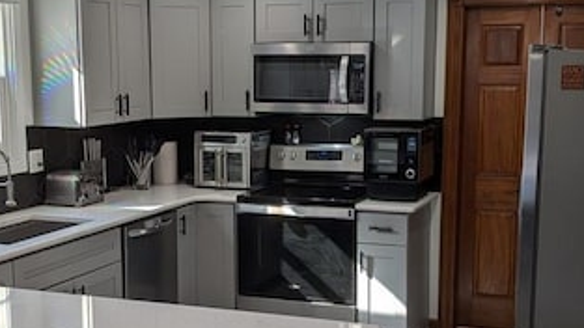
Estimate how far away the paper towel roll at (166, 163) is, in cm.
567.2
